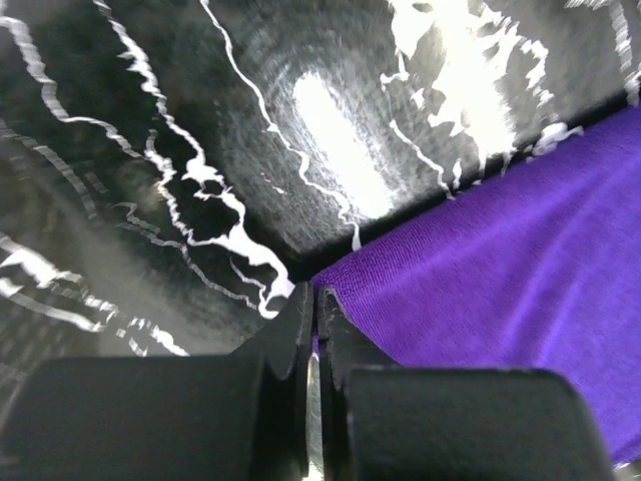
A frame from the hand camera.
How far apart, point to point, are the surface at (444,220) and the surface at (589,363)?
14.9 cm
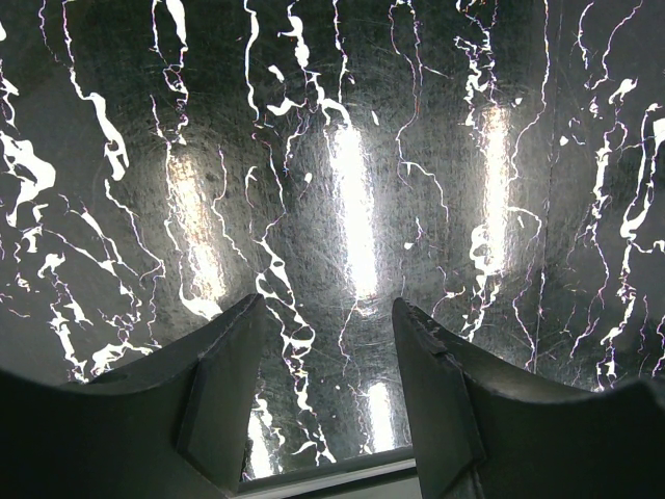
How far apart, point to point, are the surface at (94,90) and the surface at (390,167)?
19.1 cm
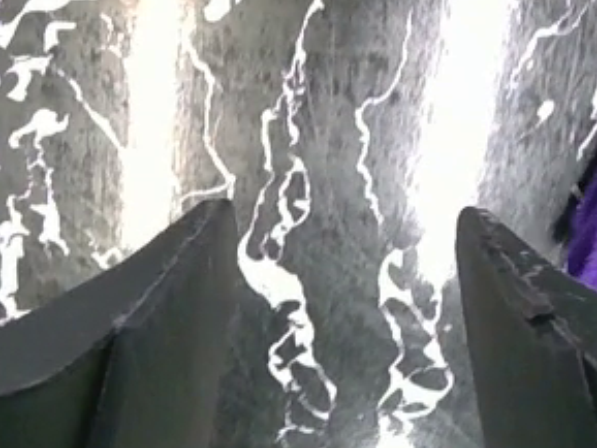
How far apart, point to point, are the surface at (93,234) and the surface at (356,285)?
10.2 cm
